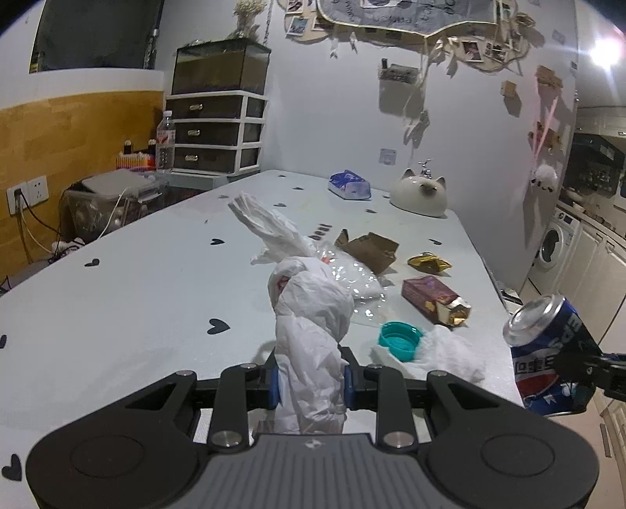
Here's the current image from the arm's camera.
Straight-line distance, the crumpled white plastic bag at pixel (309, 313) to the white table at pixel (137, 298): 10.9 inches.
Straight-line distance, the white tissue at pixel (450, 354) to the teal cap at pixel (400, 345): 2.2 inches.
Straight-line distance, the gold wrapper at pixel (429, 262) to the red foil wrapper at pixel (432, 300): 5.5 inches.
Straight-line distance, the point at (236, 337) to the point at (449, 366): 8.2 inches.
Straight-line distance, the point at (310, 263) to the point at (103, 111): 47.1 inches.
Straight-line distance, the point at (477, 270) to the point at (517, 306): 20.7 inches.
